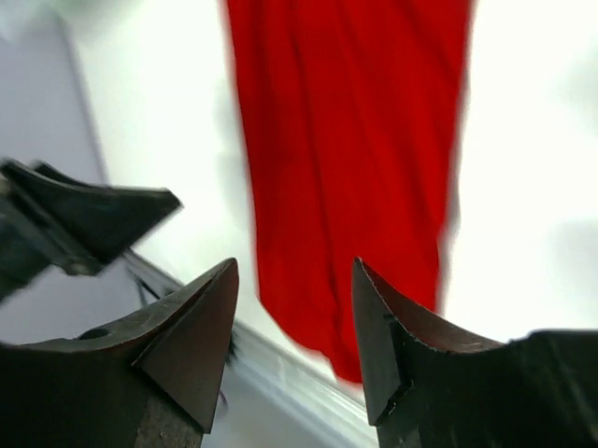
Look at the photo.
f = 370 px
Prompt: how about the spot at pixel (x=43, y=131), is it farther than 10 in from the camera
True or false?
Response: True

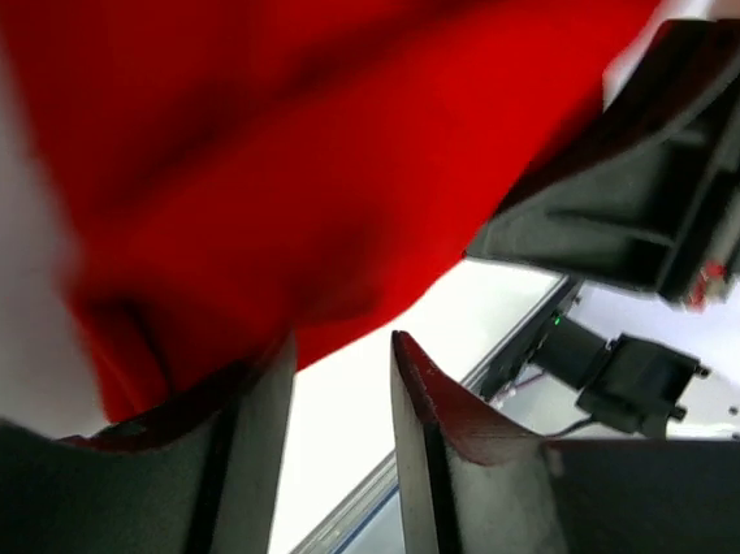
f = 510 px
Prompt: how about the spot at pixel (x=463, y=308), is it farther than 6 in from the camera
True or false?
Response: True

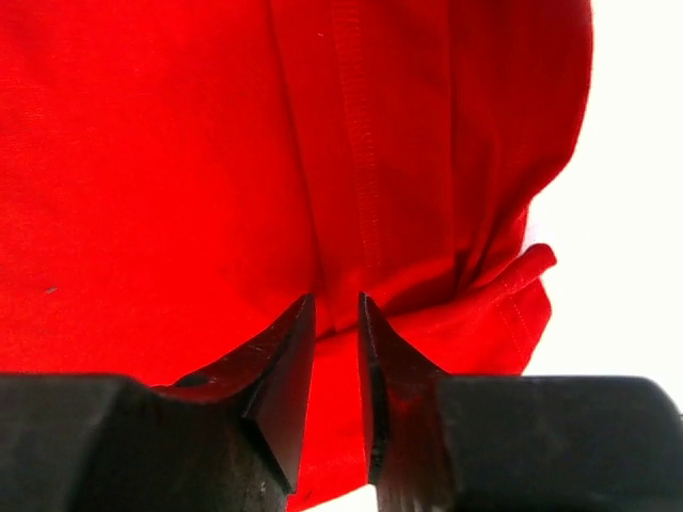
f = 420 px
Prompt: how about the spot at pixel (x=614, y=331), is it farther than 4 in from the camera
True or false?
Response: True

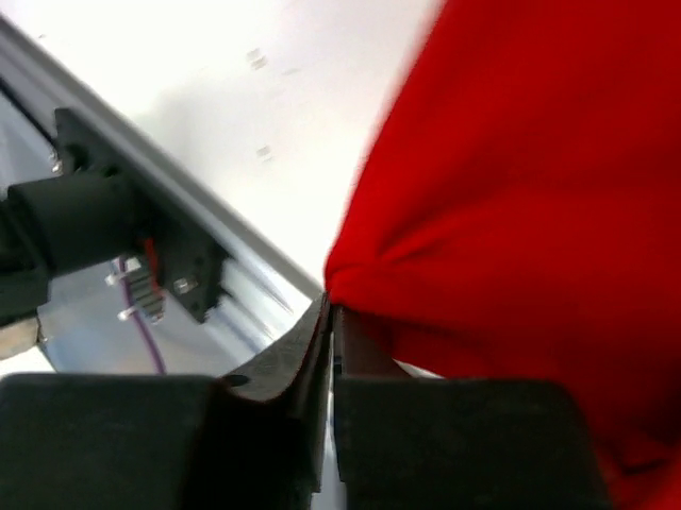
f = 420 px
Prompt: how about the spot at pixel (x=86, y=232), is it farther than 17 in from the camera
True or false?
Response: False

